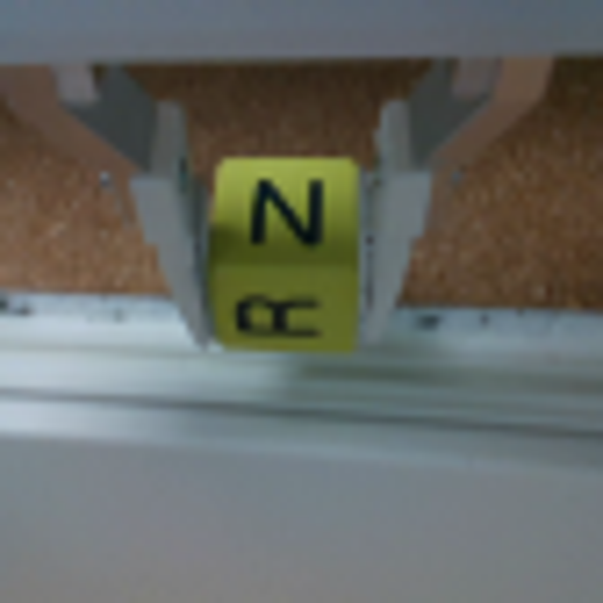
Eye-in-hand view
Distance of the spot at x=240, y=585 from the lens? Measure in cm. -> 21.7cm.
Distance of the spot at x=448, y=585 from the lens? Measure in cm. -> 20.9cm.
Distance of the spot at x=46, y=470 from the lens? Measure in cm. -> 21.8cm.
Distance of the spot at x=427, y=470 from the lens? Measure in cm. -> 20.5cm.
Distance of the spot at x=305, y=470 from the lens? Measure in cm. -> 20.9cm.
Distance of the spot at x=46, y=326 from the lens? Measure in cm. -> 24.6cm.
